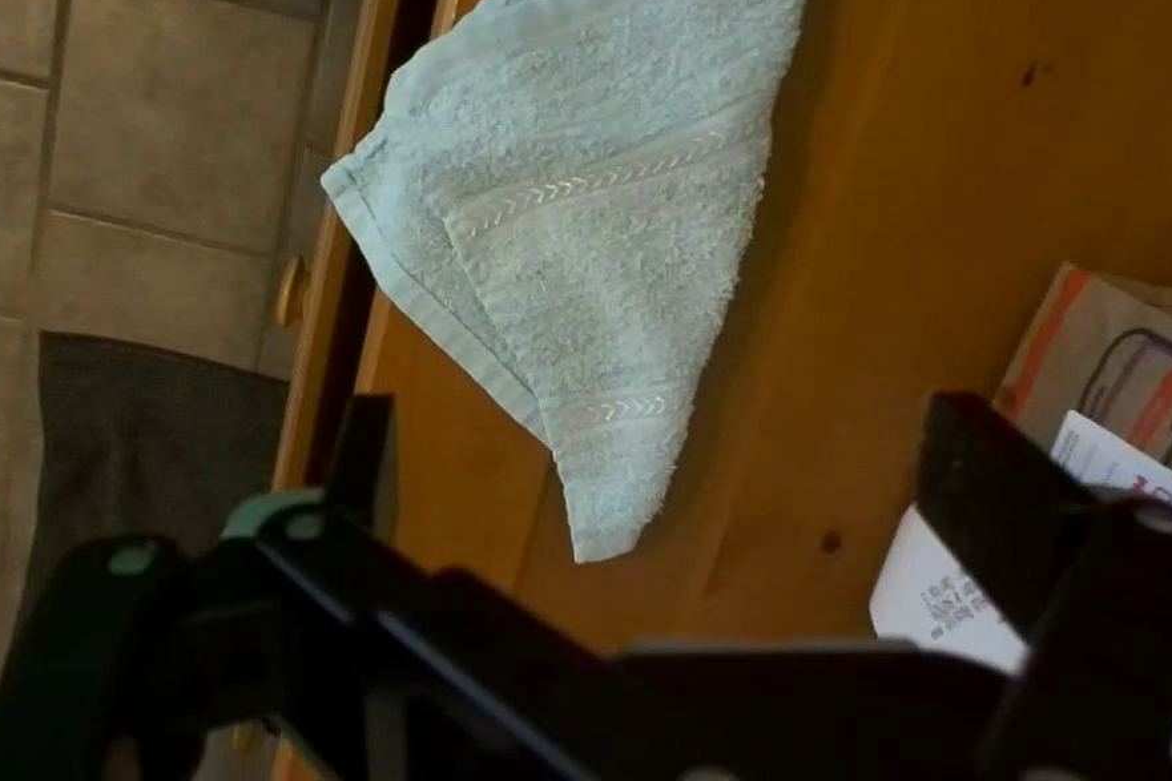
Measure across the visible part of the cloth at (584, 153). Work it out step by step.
Real size: about 14.5 cm
Edge pixels: (387, 89), (753, 208)
Apparent size = sqrt((753 - 387)^2 + (208 - 89)^2) = 385 px
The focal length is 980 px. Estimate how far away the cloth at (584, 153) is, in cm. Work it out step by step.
Distance = focal length * real size / apparent size = 980 * 14.5 / 385 = 36.9 cm
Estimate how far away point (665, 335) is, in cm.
38.8
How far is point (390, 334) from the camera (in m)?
0.393
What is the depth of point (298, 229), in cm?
131.6
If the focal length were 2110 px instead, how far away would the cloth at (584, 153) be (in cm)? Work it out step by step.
Distance = focal length * real size / apparent size = 2110 * 14.5 / 385 = 79.5 cm
